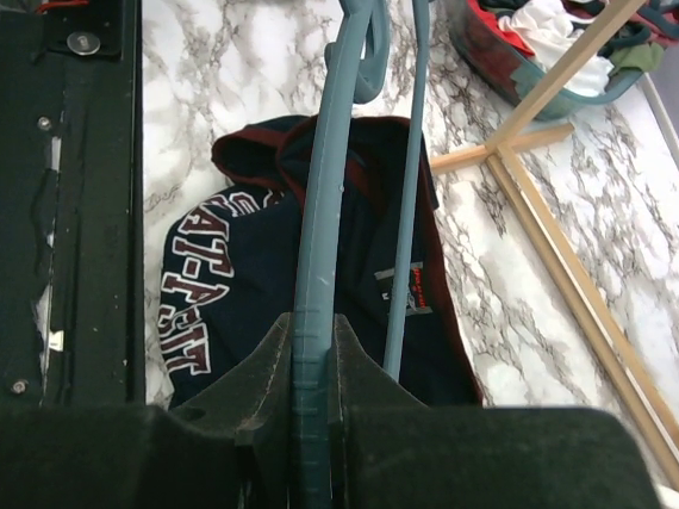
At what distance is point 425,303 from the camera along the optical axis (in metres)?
0.36

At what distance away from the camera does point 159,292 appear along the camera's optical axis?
404 mm

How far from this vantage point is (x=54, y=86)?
44.8 cm

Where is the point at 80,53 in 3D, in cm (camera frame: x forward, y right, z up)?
(46.7, -26.1, 20.3)

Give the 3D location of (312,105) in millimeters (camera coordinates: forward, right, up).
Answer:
(528, -30, 167)

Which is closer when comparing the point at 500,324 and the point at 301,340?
the point at 301,340

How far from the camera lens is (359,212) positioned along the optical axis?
0.39 meters

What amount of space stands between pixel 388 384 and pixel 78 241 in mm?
395

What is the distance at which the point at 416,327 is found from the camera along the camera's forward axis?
37.1cm

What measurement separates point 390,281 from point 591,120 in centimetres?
46.9

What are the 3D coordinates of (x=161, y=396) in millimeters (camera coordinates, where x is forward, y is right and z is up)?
(373, -144, -115)

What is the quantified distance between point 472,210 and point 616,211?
212 millimetres

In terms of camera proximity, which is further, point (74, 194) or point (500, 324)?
point (500, 324)

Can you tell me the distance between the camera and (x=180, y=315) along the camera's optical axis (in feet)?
1.17

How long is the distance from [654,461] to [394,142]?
0.34 meters

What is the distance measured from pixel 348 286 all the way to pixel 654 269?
1.427ft

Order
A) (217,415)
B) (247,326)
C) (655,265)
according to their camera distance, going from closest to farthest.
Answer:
(217,415), (247,326), (655,265)

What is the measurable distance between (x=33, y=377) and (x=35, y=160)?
19.5cm

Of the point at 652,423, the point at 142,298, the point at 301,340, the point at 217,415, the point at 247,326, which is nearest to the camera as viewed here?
the point at 217,415

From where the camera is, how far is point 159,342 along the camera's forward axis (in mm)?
388

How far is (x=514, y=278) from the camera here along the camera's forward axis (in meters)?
0.51

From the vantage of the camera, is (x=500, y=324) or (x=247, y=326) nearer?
(x=247, y=326)

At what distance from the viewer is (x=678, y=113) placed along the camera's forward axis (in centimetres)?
69.9
